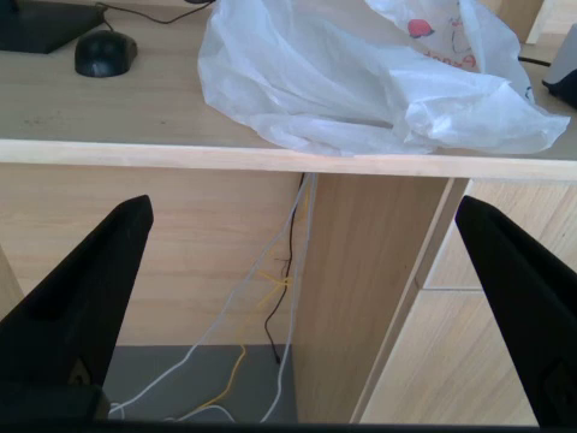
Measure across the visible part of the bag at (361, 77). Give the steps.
True span: about 28.3 cm
Edge pixels: (200, 77), (528, 77)
Span in pixels = 528 - 200 = 328 px
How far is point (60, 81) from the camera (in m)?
0.366
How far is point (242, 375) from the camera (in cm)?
112.2
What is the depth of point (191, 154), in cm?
27.4
